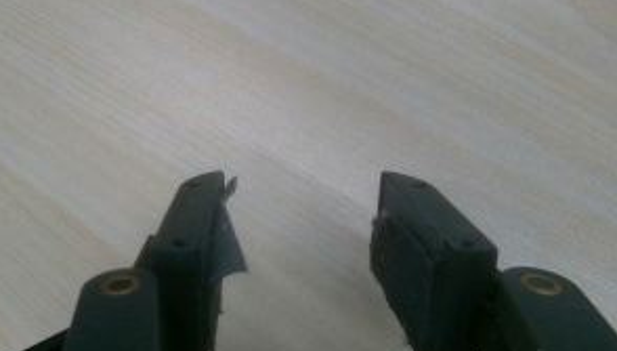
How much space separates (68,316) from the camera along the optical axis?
4.90 inches

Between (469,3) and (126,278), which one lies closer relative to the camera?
(126,278)

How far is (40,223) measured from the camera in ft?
0.435

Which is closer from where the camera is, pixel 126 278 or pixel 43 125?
pixel 126 278

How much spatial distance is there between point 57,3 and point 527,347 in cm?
17.6

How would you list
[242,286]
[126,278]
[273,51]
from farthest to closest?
[273,51] → [242,286] → [126,278]

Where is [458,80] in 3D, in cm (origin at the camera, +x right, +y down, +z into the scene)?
(4.5, -2.9, 14.5)

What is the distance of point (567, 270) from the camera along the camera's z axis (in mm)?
128

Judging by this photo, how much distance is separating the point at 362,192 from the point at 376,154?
0.012 meters

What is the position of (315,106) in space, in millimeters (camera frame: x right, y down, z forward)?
(2, -22, 143)

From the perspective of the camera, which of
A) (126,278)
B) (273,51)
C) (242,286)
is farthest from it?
(273,51)

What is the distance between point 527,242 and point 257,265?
0.243ft

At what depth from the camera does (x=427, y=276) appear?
0.077 meters

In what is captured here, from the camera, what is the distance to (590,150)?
0.451 ft

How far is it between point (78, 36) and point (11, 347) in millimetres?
103

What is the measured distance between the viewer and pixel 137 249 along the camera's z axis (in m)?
0.130

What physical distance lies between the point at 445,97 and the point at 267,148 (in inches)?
2.21

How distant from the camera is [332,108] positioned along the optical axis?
14.3 centimetres

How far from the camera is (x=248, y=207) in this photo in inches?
5.27

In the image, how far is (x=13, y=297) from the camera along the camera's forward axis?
0.413ft

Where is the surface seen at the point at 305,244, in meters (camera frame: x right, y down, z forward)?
(-0.001, 0.020, 0.131)

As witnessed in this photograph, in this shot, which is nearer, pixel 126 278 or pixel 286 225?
pixel 126 278

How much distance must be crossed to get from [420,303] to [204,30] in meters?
0.115
